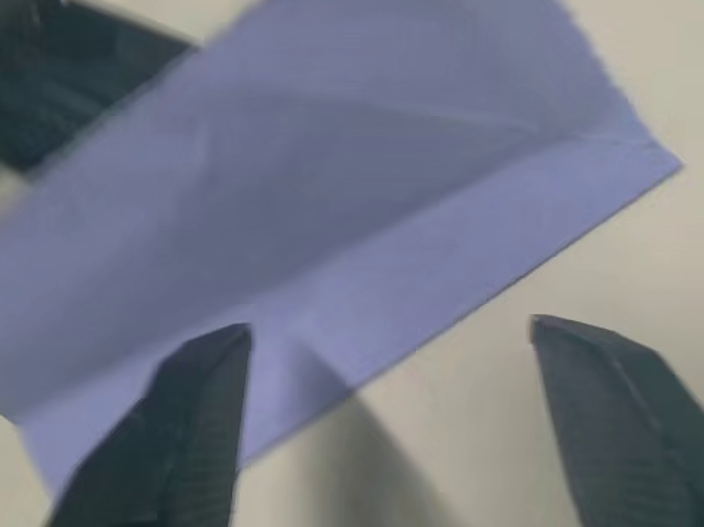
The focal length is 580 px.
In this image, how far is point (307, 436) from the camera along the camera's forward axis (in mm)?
110

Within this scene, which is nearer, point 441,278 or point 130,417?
point 130,417

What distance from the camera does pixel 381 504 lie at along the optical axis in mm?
100

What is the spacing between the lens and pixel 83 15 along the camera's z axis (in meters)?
0.120

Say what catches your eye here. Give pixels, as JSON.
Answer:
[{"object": "paper", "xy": [318, 194]}]

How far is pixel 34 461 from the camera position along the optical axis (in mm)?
122

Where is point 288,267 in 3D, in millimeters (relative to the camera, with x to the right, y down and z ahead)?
(-14, 1, 124)

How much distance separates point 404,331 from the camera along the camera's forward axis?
113mm

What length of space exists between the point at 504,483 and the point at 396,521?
0.065 ft

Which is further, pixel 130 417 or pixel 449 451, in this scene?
pixel 449 451

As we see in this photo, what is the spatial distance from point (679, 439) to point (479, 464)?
3.9 centimetres

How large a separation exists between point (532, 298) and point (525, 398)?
0.064 feet

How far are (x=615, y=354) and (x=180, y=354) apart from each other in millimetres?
64

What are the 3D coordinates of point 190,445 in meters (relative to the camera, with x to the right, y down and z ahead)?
(-0.019, 0.021, 0.065)

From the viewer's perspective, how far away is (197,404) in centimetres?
7.0

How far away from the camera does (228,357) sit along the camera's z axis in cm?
8.8

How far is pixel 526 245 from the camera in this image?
113mm
